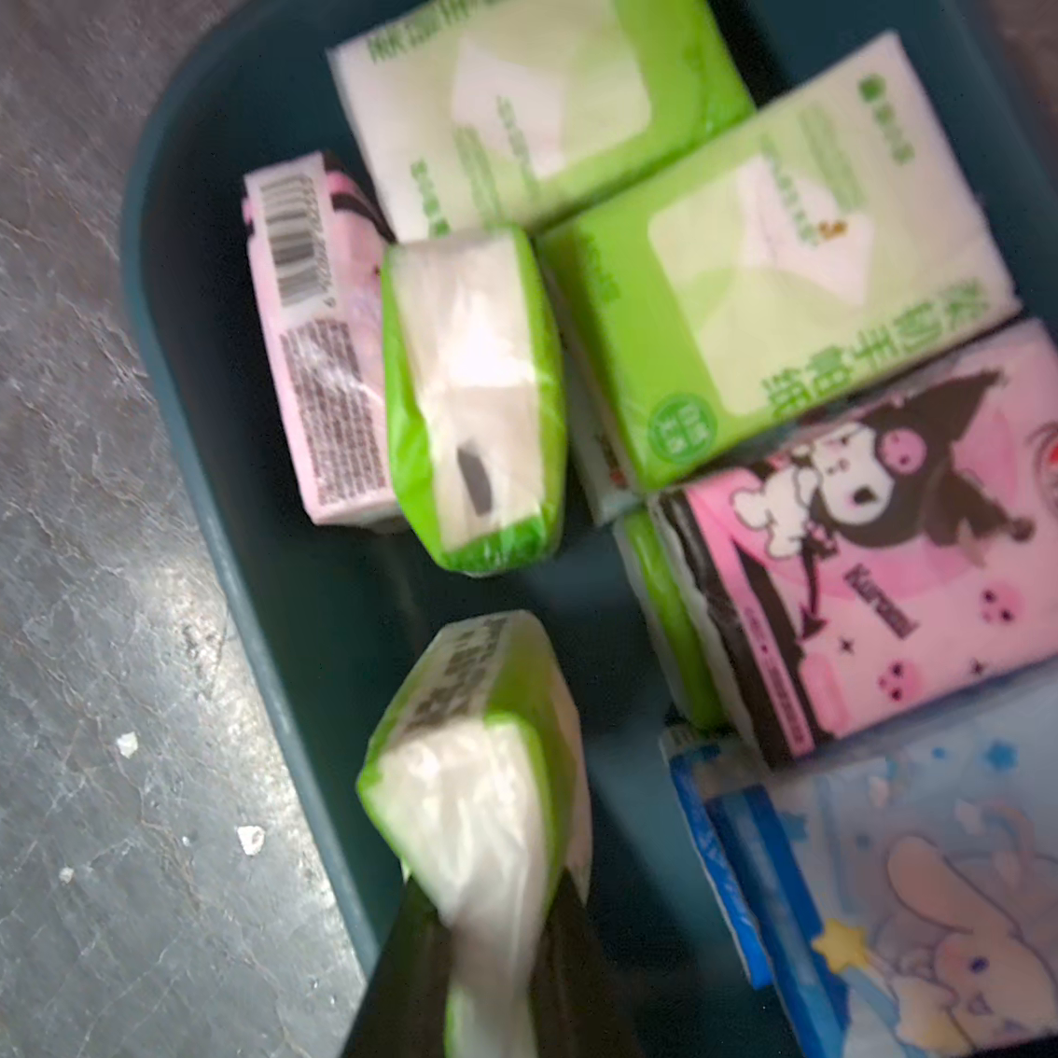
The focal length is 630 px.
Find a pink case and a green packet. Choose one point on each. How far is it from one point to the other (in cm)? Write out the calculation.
Pink case: at (923, 549), depth ≈ 11.2 cm
Green packet: at (799, 262), depth ≈ 11.6 cm
Offset across the image ≈ 5.3 cm
Depth offset = 11.6 - 11.2 = 0.4 cm
Distance = sqrt(offset across the image^2 + depth offset^2) = sqrt(5.3^2 + 0.4^2) = 5.3 cm
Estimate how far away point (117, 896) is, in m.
0.196
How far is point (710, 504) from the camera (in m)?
0.118
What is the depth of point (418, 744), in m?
0.080
